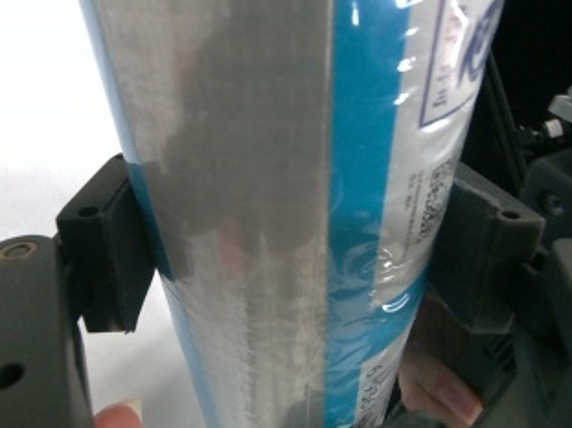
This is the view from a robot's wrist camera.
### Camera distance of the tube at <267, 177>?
60 millimeters

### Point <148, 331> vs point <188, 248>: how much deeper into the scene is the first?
148 millimeters

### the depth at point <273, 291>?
74 millimeters

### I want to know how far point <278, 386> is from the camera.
92 millimeters

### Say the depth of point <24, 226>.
172 millimeters

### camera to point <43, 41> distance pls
213 millimeters

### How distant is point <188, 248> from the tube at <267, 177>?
25 millimeters

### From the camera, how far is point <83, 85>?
232 millimeters

